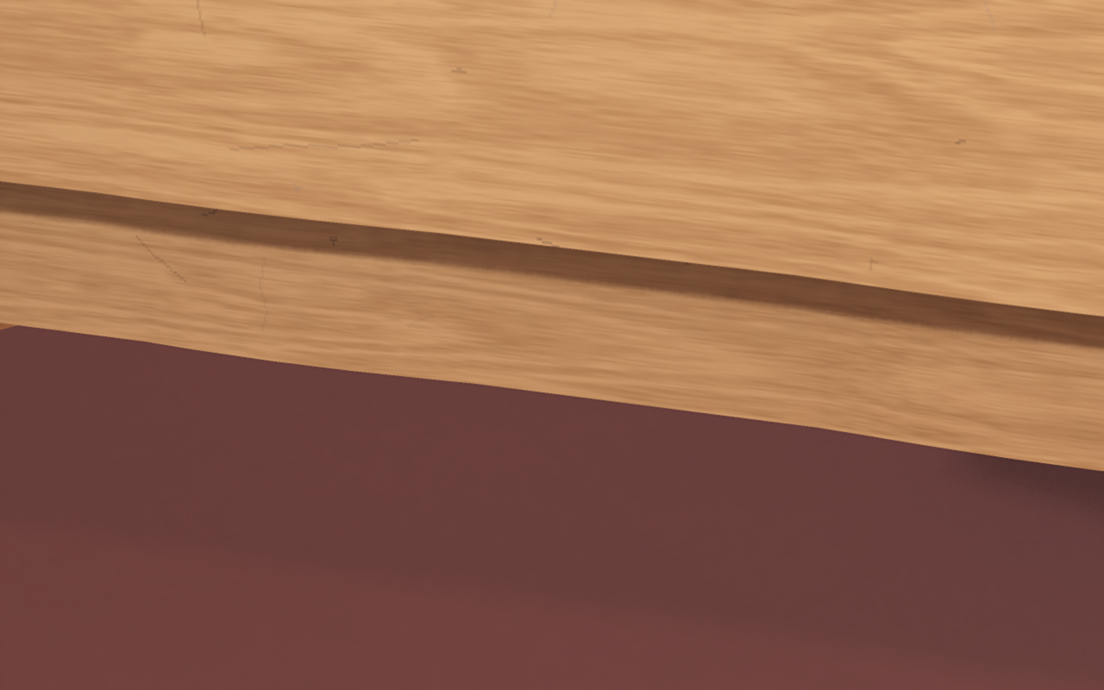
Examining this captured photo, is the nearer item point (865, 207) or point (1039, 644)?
point (865, 207)

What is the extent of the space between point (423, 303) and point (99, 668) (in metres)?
0.193

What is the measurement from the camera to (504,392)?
104.9cm

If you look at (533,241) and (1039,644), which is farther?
(1039,644)

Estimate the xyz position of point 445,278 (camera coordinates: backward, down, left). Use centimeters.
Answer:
(-70.3, -1.2, 1.8)

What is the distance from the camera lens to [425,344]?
0.708 m

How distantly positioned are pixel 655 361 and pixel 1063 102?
9.4 cm

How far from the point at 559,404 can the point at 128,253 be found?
33.1 centimetres

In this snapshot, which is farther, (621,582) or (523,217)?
(621,582)

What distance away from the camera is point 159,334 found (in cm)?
72.4

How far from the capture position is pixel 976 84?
0.643 metres

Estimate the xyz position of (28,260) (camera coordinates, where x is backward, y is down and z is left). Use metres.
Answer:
(-0.728, -0.015, 0.094)

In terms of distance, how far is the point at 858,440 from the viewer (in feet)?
3.349

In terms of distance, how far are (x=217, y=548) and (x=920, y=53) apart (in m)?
0.335

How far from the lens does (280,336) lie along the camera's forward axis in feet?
2.347

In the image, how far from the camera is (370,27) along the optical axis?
0.674 meters

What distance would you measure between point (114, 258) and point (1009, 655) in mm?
257

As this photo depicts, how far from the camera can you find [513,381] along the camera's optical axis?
70.6 centimetres

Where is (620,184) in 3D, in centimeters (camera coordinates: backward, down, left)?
(-66.8, -2.6, -1.1)

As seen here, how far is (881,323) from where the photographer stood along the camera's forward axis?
680 mm

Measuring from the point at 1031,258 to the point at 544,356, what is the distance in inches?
3.81
